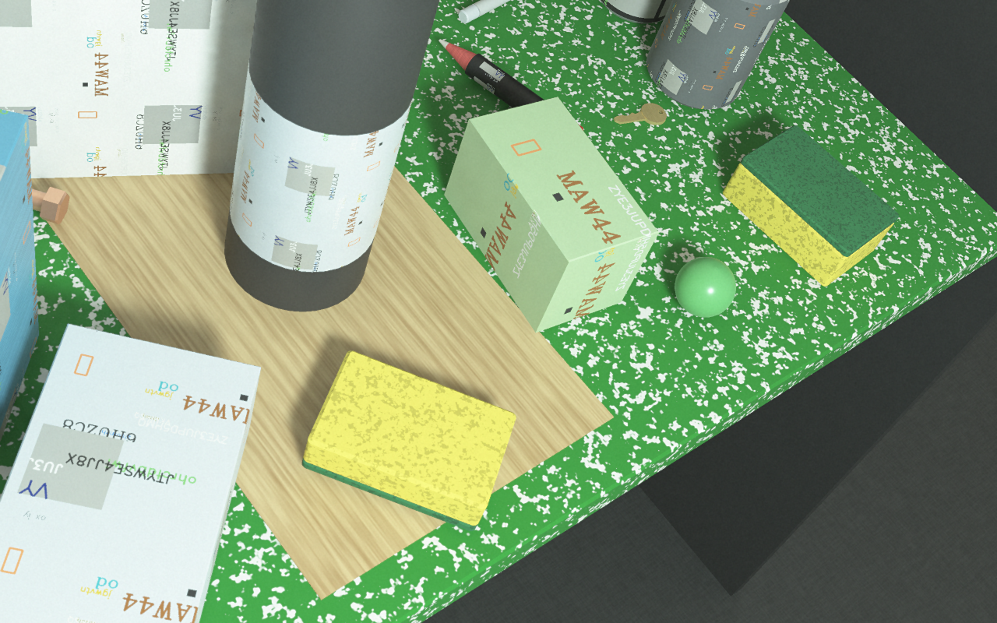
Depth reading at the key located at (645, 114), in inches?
I'd estimate 38 inches.
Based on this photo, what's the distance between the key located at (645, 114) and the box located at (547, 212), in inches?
It's about 9 inches.
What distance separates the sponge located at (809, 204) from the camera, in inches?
Looks like 35 inches.
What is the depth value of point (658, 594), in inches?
Roughly 65 inches.
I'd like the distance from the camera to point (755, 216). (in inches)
Estimated at 36 inches.
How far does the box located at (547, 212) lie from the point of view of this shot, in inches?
Around 31 inches.
